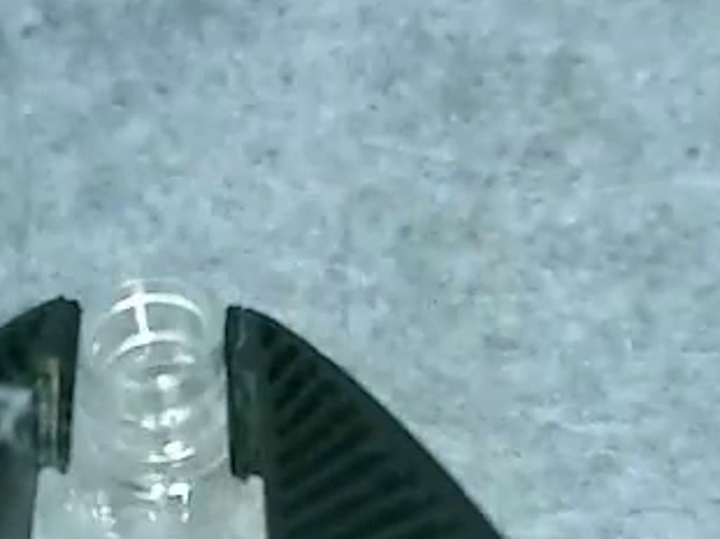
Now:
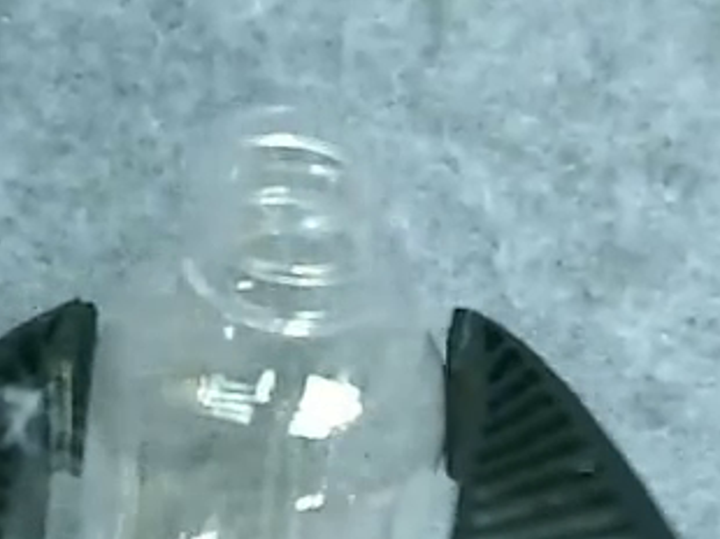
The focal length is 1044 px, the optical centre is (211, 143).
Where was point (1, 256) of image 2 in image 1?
out of view
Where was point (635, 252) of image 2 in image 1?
out of view
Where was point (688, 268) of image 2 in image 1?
out of view
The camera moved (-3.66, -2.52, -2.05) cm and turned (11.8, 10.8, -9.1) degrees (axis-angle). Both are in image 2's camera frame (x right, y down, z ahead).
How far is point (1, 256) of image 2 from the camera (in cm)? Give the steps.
Same point in image 1: out of view, so can't triangulate
Depth by eye: about 14.0 cm
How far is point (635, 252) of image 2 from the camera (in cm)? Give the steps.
Same point in image 1: out of view, so can't triangulate
Depth by eye: about 13.9 cm
